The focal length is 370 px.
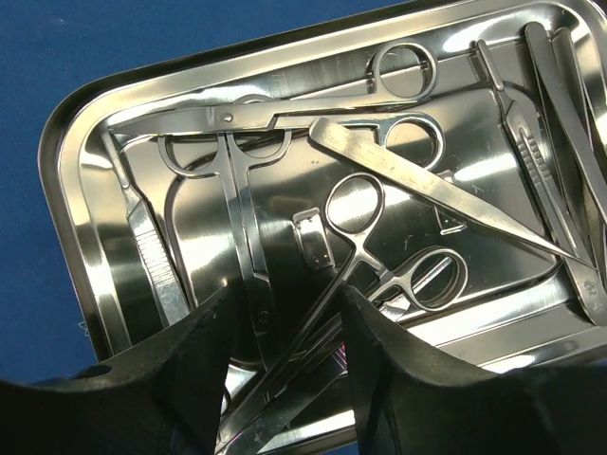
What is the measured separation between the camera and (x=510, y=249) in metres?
0.160

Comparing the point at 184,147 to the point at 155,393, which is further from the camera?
the point at 184,147

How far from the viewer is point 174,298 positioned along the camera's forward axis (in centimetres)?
14.9

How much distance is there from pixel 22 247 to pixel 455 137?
183 millimetres

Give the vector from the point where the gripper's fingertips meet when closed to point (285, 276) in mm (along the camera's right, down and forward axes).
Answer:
(-2, -6, 4)

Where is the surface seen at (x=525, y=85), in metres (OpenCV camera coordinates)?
(0.094, -0.063, 0.159)

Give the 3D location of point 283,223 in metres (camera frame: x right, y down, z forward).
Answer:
(-0.011, -0.003, 0.152)

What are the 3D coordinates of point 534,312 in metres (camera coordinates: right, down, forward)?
(0.100, 0.036, 0.162)

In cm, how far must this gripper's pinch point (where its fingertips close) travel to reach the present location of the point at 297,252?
1.6

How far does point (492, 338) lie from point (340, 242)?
0.080 m

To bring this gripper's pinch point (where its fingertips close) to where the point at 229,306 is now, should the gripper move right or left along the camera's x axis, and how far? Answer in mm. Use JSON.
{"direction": "left", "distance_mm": 20}

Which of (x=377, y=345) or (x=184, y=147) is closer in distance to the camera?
(x=377, y=345)

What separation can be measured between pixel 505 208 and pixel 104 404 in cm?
16.1

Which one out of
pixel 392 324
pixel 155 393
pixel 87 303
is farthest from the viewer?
pixel 87 303

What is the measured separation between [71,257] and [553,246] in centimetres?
19.8

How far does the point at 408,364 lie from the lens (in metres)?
0.073

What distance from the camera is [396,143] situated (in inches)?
6.10

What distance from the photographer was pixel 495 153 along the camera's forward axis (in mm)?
158

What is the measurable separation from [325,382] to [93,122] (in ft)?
0.462

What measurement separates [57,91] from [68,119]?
1.5 cm

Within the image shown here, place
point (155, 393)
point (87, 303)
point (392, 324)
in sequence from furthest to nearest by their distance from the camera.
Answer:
point (87, 303)
point (392, 324)
point (155, 393)

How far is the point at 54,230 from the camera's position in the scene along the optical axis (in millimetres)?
145

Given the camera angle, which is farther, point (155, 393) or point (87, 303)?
point (87, 303)

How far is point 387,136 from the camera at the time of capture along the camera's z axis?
0.503 ft

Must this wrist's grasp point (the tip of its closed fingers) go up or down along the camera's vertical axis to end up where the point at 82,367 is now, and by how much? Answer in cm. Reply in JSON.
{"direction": "down", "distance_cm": 3.1}

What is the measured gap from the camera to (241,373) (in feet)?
0.500

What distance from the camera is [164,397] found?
7.0 centimetres
